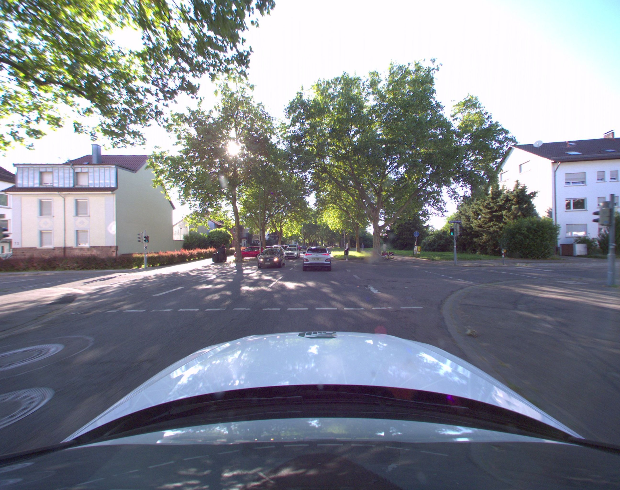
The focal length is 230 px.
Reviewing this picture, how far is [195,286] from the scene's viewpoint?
9464 mm

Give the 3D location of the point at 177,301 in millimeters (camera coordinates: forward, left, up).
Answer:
(6824, 4014, -1685)

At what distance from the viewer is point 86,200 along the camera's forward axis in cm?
2294

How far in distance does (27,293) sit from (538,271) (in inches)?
980

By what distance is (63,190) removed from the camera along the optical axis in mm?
22450

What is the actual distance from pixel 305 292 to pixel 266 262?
9252mm

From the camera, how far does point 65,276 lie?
15.8 meters

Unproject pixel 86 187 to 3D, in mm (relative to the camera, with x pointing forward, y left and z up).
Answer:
(22998, 22611, 5448)

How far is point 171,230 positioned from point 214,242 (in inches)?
290

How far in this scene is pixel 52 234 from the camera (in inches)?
894

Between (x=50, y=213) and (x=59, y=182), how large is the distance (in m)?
3.12

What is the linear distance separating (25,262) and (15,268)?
3.72 feet

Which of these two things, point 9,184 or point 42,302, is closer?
point 42,302

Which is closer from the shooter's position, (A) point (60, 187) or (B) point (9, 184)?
(A) point (60, 187)

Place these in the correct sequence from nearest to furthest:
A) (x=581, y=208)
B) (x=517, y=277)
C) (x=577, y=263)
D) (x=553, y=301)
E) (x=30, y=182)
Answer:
(x=553, y=301), (x=517, y=277), (x=577, y=263), (x=30, y=182), (x=581, y=208)

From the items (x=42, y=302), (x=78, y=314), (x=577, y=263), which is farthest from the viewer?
(x=577, y=263)

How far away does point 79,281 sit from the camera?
41.8 feet

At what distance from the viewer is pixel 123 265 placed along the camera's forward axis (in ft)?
64.1

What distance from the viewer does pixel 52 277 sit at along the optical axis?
15.5m

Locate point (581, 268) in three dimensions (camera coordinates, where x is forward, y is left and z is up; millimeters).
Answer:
(15031, -17322, -1561)

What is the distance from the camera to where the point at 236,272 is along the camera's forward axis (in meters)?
14.8

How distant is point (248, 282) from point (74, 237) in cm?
2441

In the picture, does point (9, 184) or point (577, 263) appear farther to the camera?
point (9, 184)
